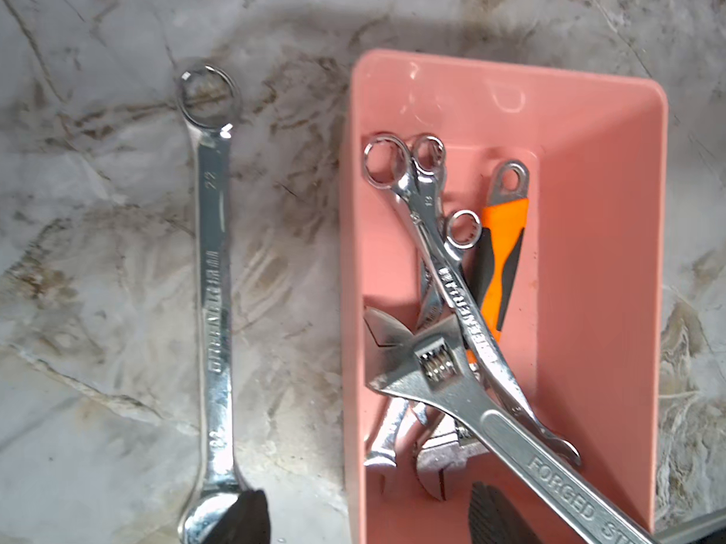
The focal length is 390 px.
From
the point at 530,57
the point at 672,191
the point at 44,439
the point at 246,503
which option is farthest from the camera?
the point at 672,191

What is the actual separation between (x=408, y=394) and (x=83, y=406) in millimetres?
174

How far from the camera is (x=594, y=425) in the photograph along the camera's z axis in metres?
0.23

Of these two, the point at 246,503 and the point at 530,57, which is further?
the point at 530,57

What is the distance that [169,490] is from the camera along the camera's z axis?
22.2 centimetres

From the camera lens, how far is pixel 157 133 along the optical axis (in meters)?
0.21

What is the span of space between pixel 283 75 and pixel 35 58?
0.394 ft

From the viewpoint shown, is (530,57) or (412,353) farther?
(530,57)

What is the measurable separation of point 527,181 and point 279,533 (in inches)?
9.92

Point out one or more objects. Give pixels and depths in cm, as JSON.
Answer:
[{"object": "salmon-pink storage box", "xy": [594, 283], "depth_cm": 22.5}, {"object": "big adjustable wrench", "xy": [516, 434], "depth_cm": 21.1}]

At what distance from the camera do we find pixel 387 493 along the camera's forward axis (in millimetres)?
242

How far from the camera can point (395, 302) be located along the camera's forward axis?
9.63 inches

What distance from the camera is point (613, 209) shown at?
8.35 inches

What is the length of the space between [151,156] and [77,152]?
3.4cm

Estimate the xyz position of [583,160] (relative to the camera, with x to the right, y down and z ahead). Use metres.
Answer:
(0.130, -0.061, 0.231)

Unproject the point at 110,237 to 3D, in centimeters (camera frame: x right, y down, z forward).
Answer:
(-13.3, -1.7, 21.2)

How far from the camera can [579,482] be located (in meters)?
0.20

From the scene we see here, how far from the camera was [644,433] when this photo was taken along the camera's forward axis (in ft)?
0.65
